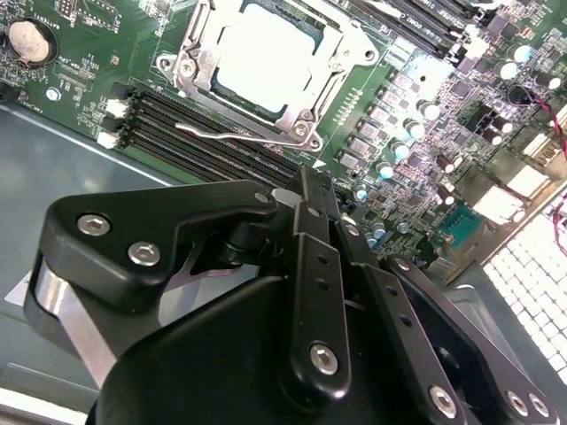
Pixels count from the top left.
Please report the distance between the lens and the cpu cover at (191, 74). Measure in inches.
About 7.3 in.
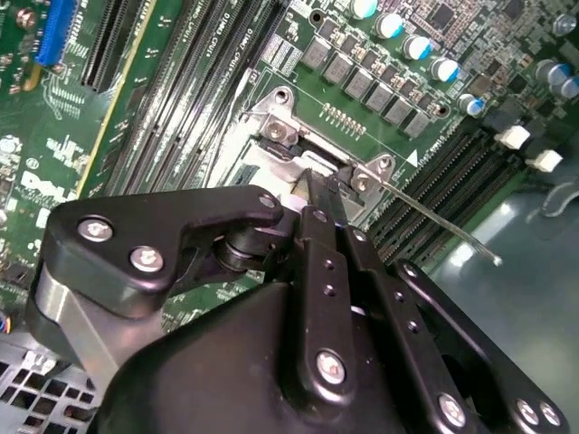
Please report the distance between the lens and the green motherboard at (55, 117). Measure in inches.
About 6.1 in.
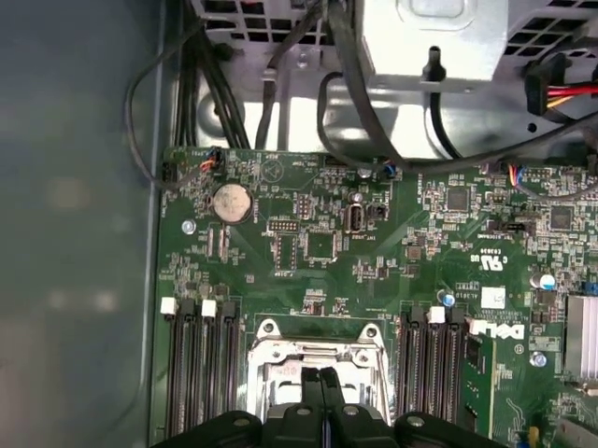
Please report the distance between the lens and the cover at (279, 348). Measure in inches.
About 7.7 in.
